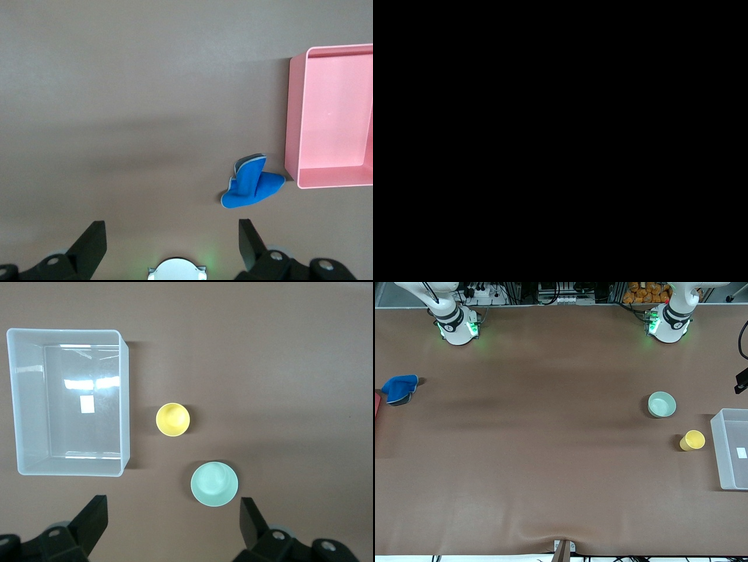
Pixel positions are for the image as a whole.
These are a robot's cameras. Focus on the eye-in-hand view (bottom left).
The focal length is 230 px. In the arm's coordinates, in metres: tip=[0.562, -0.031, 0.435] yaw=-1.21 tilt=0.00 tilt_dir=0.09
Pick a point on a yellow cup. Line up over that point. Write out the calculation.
Yellow cup: at (172, 419)
Going straight down, the gripper lands at: (184, 434)
Error right in the image ≈ -0.031 m
Error up in the image ≈ 0.040 m
Image right, in the arm's axes = (cos(yaw), sin(yaw)) = (cos(-1.21), sin(-1.21)) = (0.353, -0.936)
Image up, in the arm's axes = (-sin(yaw), cos(yaw)) = (0.936, 0.353)
Move = error right × image right + error up × image up = -0.031 × (0.353, -0.936) + 0.040 × (0.936, 0.353) = (0.026, 0.043) m
Target = tip + move = (0.562, -0.031) + (0.026, 0.043) = (0.588, 0.012) m
Length of the move = √(0.026² + 0.043²) = 0.050 m
Lined up before the move (within 0.02 m)? 0.050 ≥ 0.02, so no
